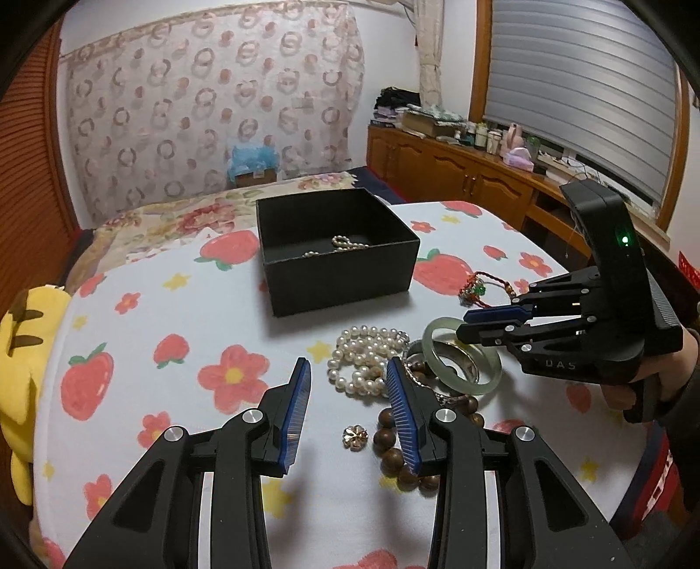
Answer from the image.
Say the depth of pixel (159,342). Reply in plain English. 7.5 inches or so.
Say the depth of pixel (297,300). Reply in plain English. 8.4 inches or so.
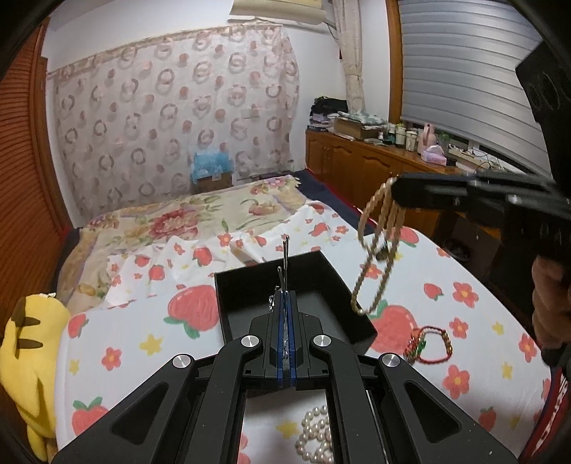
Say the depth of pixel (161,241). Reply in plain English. 34.1 inches or so.
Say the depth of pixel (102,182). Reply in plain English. 54.8 inches or so.
